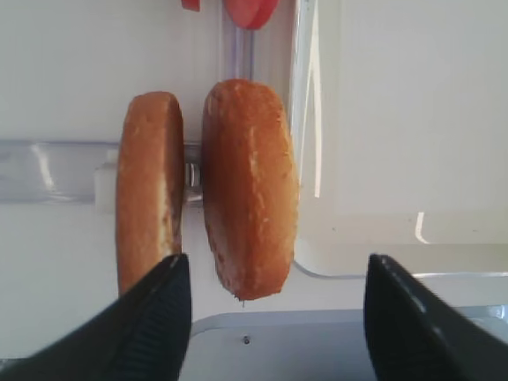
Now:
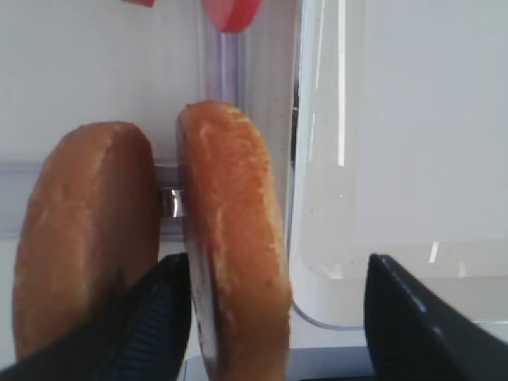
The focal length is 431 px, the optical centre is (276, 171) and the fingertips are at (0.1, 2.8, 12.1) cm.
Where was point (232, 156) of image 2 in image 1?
[257, 100]
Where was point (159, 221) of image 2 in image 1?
[183, 187]
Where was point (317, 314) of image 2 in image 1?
[309, 265]
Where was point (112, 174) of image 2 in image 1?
[170, 122]
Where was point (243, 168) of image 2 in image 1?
[266, 107]
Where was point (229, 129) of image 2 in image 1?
[254, 87]
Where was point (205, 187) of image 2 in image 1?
[240, 120]
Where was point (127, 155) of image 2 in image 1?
[174, 118]
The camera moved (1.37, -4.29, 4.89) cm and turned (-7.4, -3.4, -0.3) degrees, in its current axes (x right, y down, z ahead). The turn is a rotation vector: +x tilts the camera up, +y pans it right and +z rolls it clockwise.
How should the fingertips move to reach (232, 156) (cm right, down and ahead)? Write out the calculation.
In image 1: (257, 100)
Lens distortion: small
Without the rotation = (257, 100) rotated by (7.4, 3.4, 0.3) degrees = (283, 41)
Shift in y = 41 - 156 = -115 px
Pixels from centre = 41 - 171 = -130 px
Depth = (focal length × move down - pixels from centre × move ahead) / shift = (431 × (-4.29) - (-130) × 4.89) / (-115) = (-1848.99 - (-635.7)) / (-115) = -1213.29 / (-115) = 10.6 cm
Right of the camera = (x - centre x) × depth / focal length = (232 - 276) × 10.6 / 431 = -1.1 cm
Down from the camera = (y - centre y) × depth / focal length = (156 - 171) × 10.6 / 431 = -0.4 cm
Offset = (right, down, depth) - fingertips = (-1.1, -0.4, 10.6) - (0.1, 2.8, 12.1) = (-1.2, -3.2, -1.5) cm
If I closed now, would that point be between the fingertips? no
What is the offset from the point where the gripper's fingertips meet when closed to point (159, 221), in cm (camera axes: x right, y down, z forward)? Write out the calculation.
In image 1: (183, 187)
Lens distortion: small
Without the rotation = (183, 187) rotated by (7.4, 3.4, 0.3) degrees = (209, 131)
Shift in y = 131 - 221 = -90 px
Pixels from centre = 131 - 171 = -40 px
Depth = (focal length × move down - pixels from centre × move ahead) / shift = (431 × (-4.29) - (-40) × 4.89) / (-90) = (-1848.99 - (-195.6)) / (-90) = -1653.39 / (-90) = 18.4 cm
Right of the camera = (x - centre x) × depth / focal length = (159 - 276) × 18.4 / 431 = -5.0 cm
Down from the camera = (y - centre y) × depth / focal length = (221 - 171) × 18.4 / 431 = 2.1 cm
Offset = (right, down, depth) - fingertips = (-5.0, 2.1, 18.4) - (0.1, 2.8, 12.1) = (-5.1, -0.7, 6.3) cm
If I closed now, would that point be between the fingertips? no
